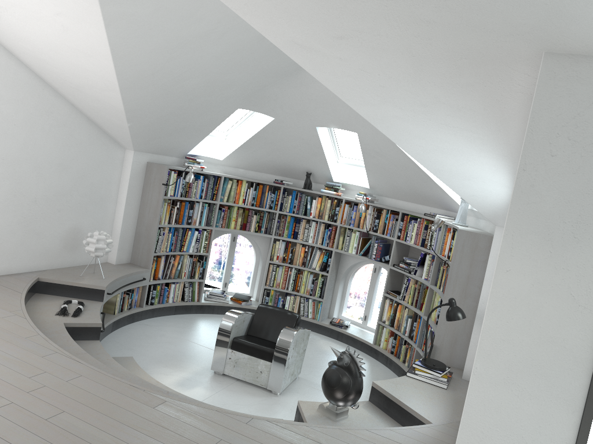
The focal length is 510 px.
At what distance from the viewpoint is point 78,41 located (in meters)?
4.20

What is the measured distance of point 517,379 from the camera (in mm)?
2579

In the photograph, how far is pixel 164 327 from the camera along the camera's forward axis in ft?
21.8

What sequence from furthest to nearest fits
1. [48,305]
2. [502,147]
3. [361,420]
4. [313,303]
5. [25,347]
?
1. [313,303]
2. [48,305]
3. [361,420]
4. [25,347]
5. [502,147]

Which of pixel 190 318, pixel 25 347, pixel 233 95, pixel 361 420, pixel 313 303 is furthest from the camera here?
pixel 313 303

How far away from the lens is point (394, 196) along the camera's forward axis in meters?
7.33

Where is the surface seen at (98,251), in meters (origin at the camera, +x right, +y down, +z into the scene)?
(-2.22, 0.50, 5.76)

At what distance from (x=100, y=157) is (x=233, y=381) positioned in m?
3.05

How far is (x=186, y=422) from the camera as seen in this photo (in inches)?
124

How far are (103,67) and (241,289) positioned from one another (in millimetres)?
22163

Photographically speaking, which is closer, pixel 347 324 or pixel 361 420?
pixel 361 420

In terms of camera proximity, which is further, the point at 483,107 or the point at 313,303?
the point at 313,303

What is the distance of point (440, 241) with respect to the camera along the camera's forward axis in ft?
19.9

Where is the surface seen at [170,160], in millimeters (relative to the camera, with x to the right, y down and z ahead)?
(-1730, -636, 7052)

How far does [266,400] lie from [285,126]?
135 inches

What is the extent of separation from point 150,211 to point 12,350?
3.17m

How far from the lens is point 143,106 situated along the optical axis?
17.4ft

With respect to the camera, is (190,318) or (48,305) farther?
(190,318)

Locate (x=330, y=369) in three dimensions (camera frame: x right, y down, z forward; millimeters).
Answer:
(259, 1247, 3919)

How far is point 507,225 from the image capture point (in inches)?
103

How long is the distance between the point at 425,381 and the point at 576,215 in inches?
102

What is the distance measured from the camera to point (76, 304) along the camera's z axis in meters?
5.33

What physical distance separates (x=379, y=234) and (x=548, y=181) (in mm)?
4612
